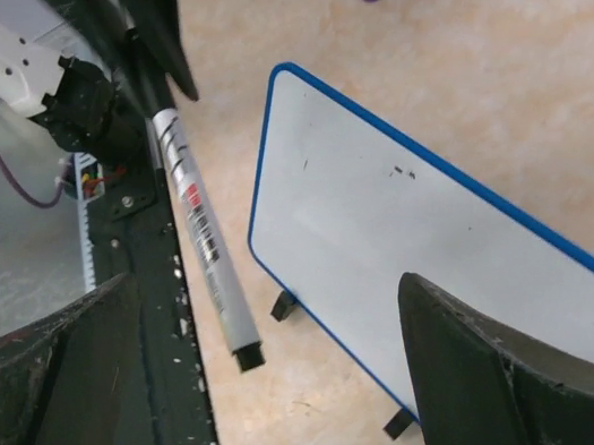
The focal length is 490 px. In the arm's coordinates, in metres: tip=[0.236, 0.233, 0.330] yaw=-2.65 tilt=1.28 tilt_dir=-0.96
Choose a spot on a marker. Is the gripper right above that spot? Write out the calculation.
Marker: at (241, 334)
Where the gripper would land: (407, 370)
Error right in the image ≈ -0.015 m
Error up in the image ≈ -0.013 m, after correcting for the viewing angle (in raw pixels, the point is above the landing spot)
Image right, in the arm's axes = (cos(yaw), sin(yaw)) = (cos(-2.65), sin(-2.65)) = (-0.882, -0.472)
Image up, in the arm's axes = (-sin(yaw), cos(yaw)) = (0.472, -0.882)
Move = error right × image right + error up × image up = -0.015 × (-0.882, -0.472) + (-0.013) × (0.472, -0.882) = (0.007, 0.019) m
Goal = tip + move = (0.236, 0.233) + (0.007, 0.019) = (0.243, 0.252) m
Distance to move = √(0.007² + 0.019²) = 0.02025 m
Lined up (within 0.02 m)? 0.02025 ≥ 0.02, so no
